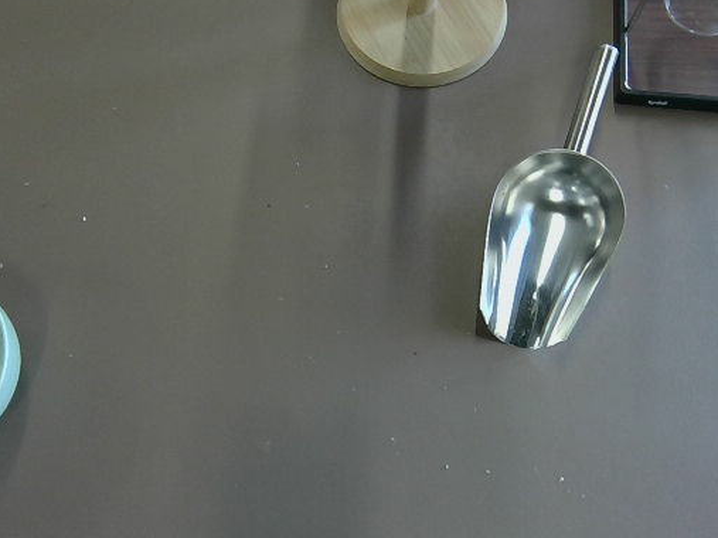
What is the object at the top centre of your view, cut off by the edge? A round wooden base
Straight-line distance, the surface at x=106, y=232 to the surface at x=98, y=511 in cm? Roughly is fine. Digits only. 21
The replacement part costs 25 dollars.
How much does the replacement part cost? 25 dollars
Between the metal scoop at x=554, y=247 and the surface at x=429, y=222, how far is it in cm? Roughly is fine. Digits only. 10
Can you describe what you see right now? A shiny metal scoop lies on a grey-brown surface speckled with small bits, with a round wooden base at the top, a black-edged item in the upper right corner and part of a pale turquoise object at the left edge.
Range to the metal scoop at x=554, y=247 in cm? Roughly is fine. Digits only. 49
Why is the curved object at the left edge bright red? It isn't red; it's pale turquoise.
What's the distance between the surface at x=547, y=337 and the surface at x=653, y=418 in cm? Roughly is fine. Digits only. 10
